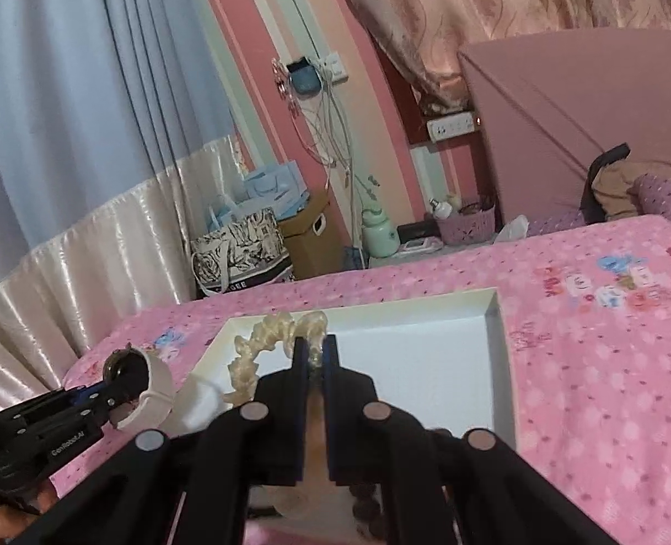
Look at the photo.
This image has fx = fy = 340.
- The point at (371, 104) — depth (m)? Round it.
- 0.95 m.
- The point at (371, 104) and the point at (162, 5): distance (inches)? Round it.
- 29 in.
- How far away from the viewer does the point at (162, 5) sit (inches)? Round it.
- 28 in.
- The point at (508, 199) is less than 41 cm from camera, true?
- No.
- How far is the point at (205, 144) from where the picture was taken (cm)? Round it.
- 103 cm.
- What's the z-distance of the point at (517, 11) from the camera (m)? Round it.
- 0.67 m.
